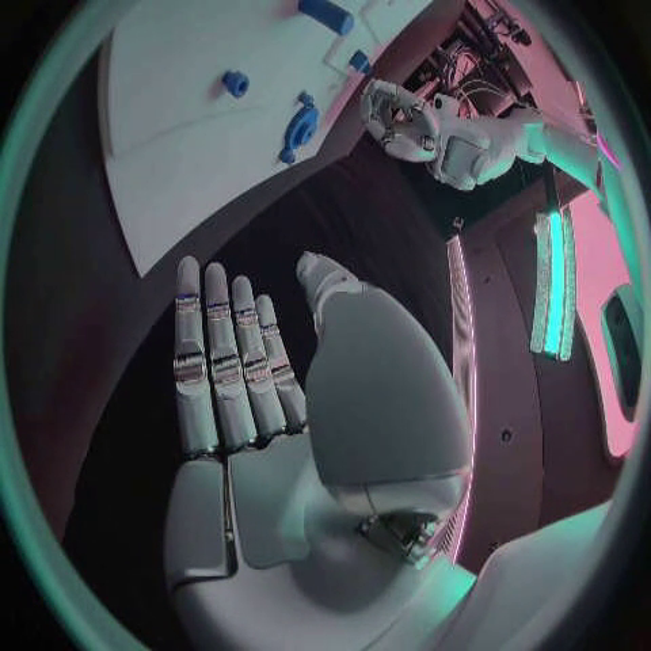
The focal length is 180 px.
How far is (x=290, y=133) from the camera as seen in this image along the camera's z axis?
0.196 m

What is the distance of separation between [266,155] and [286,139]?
0.118 feet

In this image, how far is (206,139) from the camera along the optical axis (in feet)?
0.335

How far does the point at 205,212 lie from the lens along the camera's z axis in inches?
6.73

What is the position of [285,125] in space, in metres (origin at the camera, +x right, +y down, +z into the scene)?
(-0.047, -0.207, 0.181)

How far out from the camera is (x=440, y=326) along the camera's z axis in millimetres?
1637

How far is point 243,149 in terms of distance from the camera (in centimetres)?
15.4

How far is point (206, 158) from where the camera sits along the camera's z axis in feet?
0.386

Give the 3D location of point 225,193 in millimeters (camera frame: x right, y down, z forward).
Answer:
(-117, -128, 183)

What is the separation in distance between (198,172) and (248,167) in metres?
0.084

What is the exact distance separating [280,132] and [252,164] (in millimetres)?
50

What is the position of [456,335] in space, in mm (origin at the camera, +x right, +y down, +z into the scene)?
(1631, 111, 1863)

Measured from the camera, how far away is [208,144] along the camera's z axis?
108mm

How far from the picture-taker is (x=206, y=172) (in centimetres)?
13.2

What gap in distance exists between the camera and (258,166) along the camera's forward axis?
203 millimetres
